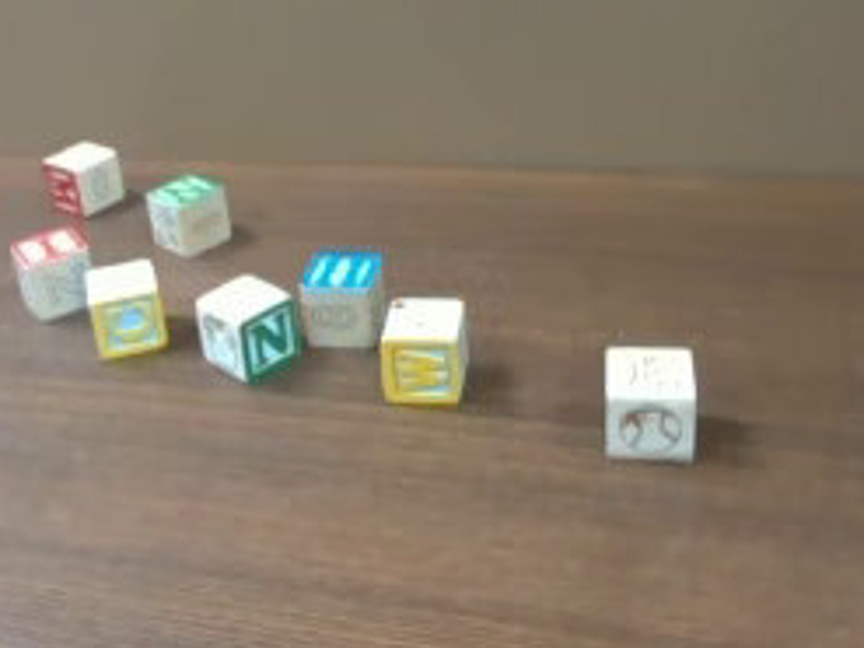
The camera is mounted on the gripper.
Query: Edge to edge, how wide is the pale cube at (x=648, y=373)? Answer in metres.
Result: 0.030 m
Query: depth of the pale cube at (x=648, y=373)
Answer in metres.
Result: 0.398 m
